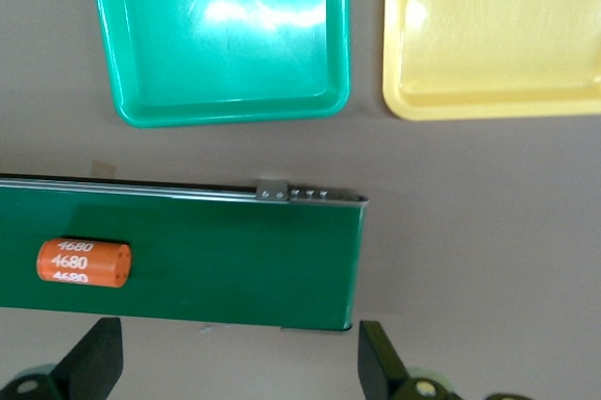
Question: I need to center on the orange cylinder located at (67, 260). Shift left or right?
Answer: Left

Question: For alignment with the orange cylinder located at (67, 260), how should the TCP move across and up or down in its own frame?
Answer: Left: 0.195m, then down: 0.047m

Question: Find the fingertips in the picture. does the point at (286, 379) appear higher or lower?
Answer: Lower

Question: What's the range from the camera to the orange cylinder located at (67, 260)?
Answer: Approx. 0.410m

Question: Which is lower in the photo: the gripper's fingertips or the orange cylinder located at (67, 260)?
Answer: The gripper's fingertips

